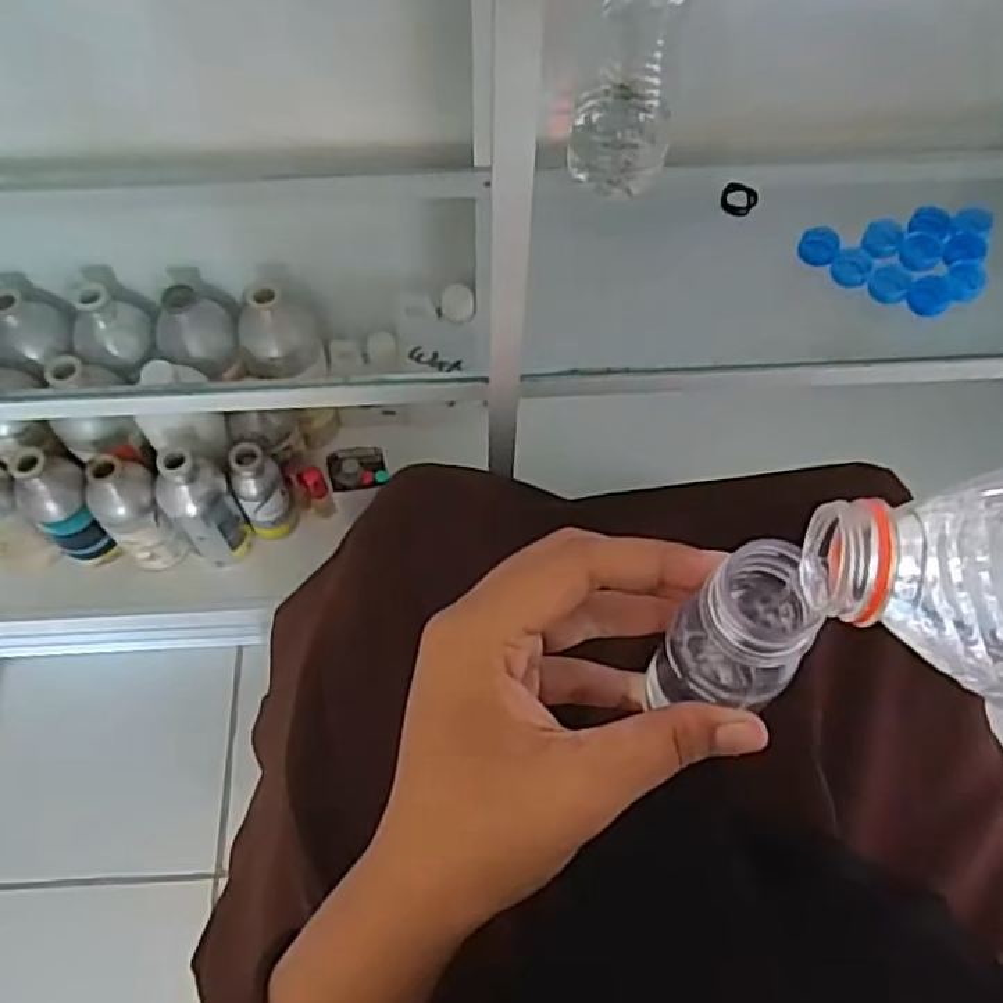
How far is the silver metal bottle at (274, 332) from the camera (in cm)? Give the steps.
Opposite edges: (268, 285), (268, 378)
Real size ~ 9.8 cm
Size in the image = 378 - 285 = 93 px
Focal length ~ 870 px
Depth = focal length * real size / size in the image = 870 * 9.8 / 93 = 91.7 cm
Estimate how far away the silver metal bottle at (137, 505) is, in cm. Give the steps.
Opposite edges: (102, 454), (160, 570)
Real size ~ 13.9 cm
Size in the image = sqrt((160 - 102)**2 + (570 - 454)**2) = 130 px
Depth = focal length * real size / size in the image = 870 * 13.9 / 130 = 93.0 cm
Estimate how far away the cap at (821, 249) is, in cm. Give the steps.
Opposite edges: (797, 246), (841, 246)
Real size ~ 3.7 cm
Size in the image = 841 - 797 = 44 px
Depth = focal length * real size / size in the image = 870 * 3.7 / 44 = 73.2 cm
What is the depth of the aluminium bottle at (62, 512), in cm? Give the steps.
Opposite edges: (31, 447), (84, 563)
Real size ~ 13.6 cm
Size in the image = sqrt((84 - 31)**2 + (563 - 447)**2) = 128 px
Depth = focal length * real size / size in the image = 870 * 13.6 / 128 = 92.4 cm
